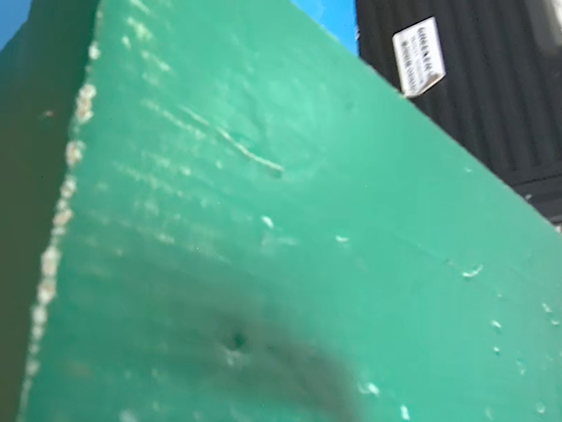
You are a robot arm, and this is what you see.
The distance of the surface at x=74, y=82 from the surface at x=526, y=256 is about 20.8 cm.
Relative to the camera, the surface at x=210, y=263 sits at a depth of 9.4 cm.
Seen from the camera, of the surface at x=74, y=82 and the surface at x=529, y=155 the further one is the surface at x=529, y=155.
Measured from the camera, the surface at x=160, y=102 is 9.1 cm away.
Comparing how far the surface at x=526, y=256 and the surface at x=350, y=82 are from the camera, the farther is the surface at x=526, y=256.
